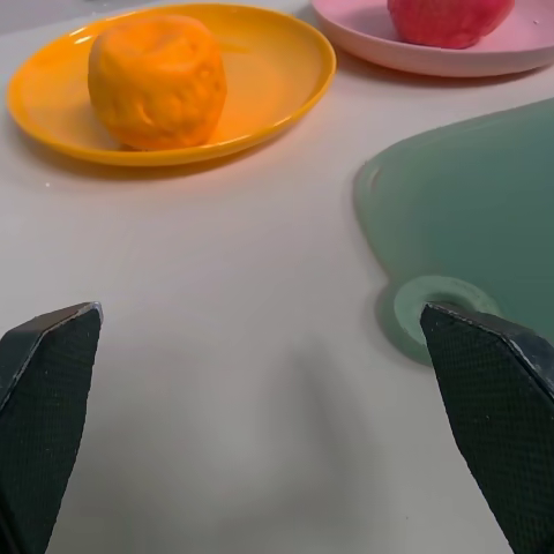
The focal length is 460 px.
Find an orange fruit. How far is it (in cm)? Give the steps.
Location: (158, 79)
Edge pixels: (88, 85), (225, 80)
Apparent size = √((225 - 88)² + (85 - 80)²) = 137 px
Real size ≈ 6.6 cm
Depth = focal length · real size / apparent size = 460 · 6.6 / 137 = 22.2 cm
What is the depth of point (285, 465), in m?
0.13
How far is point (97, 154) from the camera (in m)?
0.23
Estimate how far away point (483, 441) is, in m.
0.08
